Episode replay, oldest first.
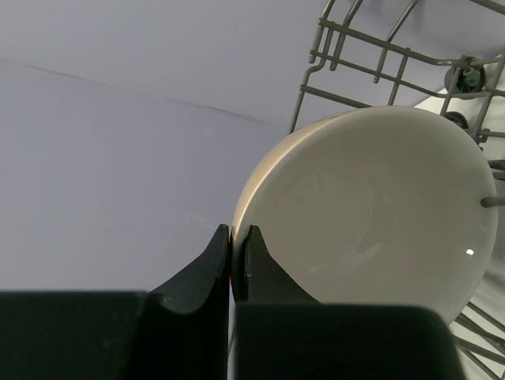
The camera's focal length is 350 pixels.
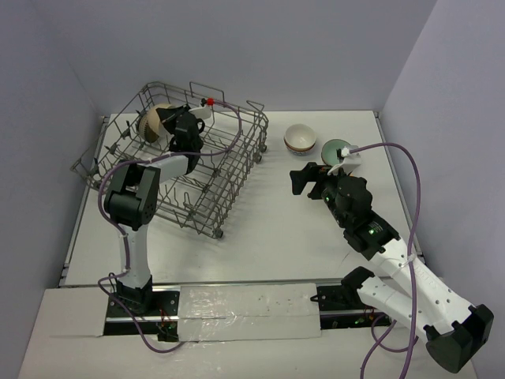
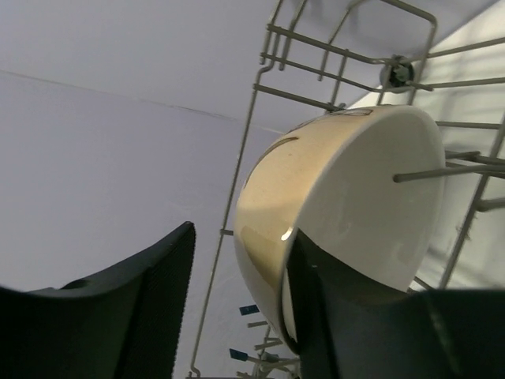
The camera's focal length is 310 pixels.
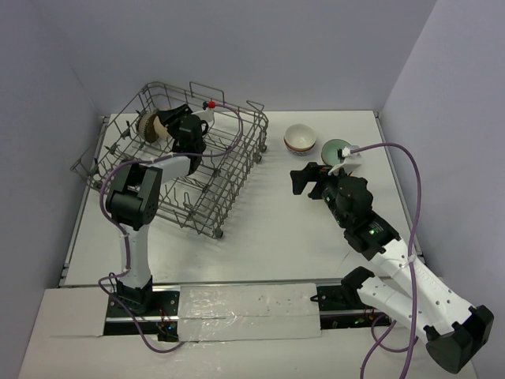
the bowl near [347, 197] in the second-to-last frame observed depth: 18.9 cm
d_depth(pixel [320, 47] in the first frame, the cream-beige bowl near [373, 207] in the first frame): 12.9 cm
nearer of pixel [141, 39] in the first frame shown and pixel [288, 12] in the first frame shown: pixel [288, 12] in the first frame shown
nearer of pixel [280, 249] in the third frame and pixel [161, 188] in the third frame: pixel [280, 249] in the third frame
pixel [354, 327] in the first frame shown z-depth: 3.2 cm
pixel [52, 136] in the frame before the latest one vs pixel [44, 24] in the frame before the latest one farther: pixel [52, 136] in the frame before the latest one
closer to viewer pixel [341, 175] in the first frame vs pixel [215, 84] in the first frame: pixel [341, 175] in the first frame
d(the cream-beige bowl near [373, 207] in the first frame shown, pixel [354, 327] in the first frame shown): 15.0 cm
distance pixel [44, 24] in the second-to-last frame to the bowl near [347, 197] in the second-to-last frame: 36.8 cm
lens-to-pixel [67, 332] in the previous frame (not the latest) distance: 5.2 cm
